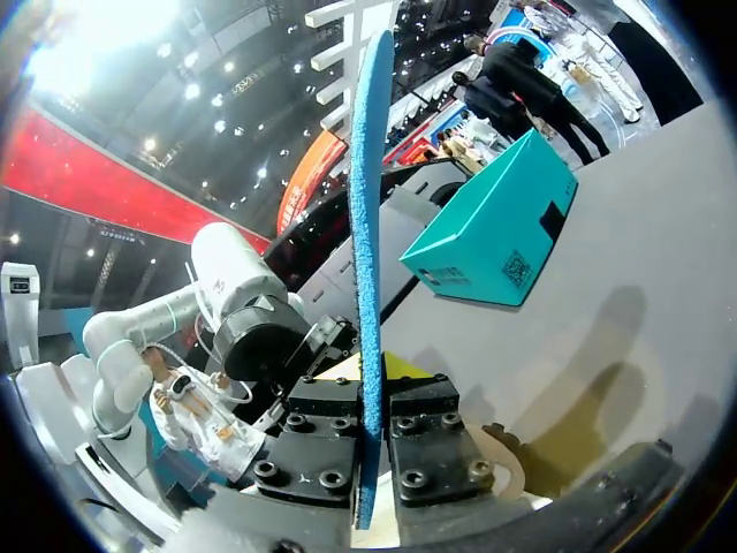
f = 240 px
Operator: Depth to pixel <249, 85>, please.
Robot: About 13.0ft
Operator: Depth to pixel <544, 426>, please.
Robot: About 0.4ft
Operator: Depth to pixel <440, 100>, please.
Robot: About 23.8ft
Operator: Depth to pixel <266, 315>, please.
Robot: About 0.6ft
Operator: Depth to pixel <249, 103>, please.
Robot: About 14.1ft
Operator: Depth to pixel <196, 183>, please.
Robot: About 15.3ft
